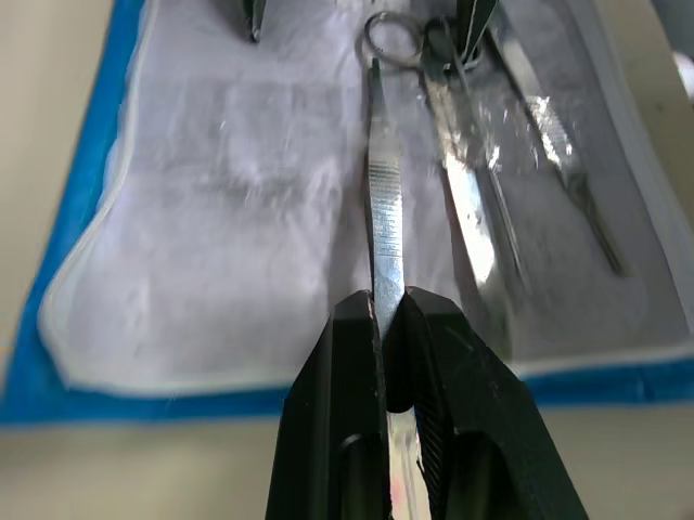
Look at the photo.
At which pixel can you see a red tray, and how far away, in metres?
no red tray visible
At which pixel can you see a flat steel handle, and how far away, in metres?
(384,206), 0.12 m
